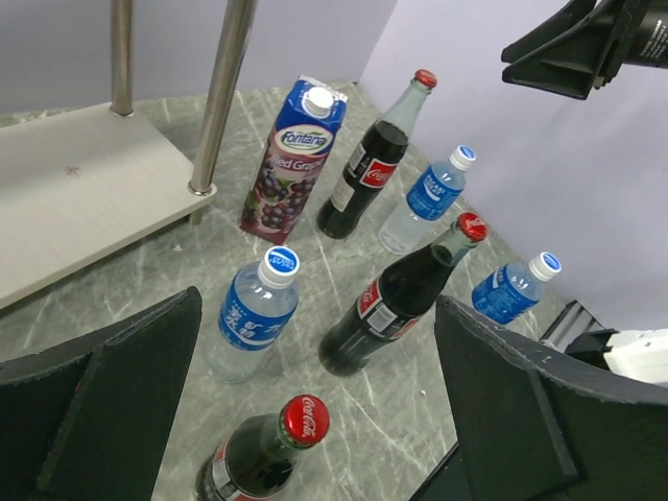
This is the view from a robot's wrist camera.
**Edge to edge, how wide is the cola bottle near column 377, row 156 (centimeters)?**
Roughly 5.6 centimeters.

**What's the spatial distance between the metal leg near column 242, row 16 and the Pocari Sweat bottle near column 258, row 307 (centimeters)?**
Roughly 25.5 centimeters.

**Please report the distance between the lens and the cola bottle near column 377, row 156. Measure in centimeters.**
Roughly 53.4 centimeters.

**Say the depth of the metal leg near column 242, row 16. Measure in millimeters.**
Roughly 356 millimeters.

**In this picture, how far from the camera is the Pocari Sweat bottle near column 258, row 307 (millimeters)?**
Roughly 345 millimeters.

